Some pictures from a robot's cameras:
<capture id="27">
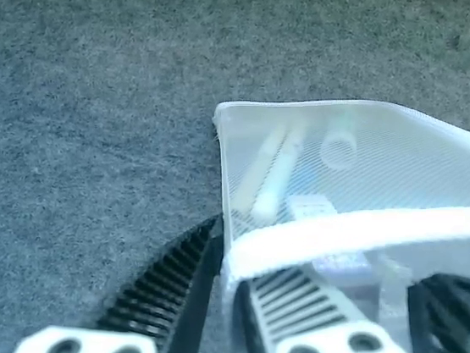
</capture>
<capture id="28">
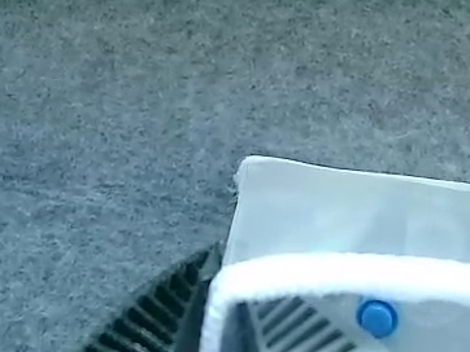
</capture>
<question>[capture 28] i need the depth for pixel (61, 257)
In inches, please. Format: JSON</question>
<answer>{"answer_in": 11.3}</answer>
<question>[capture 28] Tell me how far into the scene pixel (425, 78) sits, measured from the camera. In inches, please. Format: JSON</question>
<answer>{"answer_in": 12.4}</answer>
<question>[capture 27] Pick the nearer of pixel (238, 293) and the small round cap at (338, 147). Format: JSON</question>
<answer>{"answer": "pixel (238, 293)"}</answer>
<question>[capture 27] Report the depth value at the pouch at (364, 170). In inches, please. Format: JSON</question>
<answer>{"answer_in": 10.2}</answer>
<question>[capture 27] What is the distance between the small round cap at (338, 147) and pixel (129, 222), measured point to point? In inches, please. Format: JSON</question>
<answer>{"answer_in": 6.1}</answer>
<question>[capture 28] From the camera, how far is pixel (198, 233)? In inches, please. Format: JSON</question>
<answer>{"answer_in": 11.4}</answer>
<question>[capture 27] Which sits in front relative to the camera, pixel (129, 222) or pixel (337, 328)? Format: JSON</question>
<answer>{"answer": "pixel (337, 328)"}</answer>
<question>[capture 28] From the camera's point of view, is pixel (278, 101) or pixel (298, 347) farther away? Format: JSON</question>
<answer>{"answer": "pixel (278, 101)"}</answer>
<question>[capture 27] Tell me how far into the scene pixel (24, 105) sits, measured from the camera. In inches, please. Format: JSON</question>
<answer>{"answer_in": 11.5}</answer>
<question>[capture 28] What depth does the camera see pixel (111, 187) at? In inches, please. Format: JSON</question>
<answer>{"answer_in": 11.7}</answer>
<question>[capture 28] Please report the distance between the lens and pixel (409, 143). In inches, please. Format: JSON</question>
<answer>{"answer_in": 11.9}</answer>
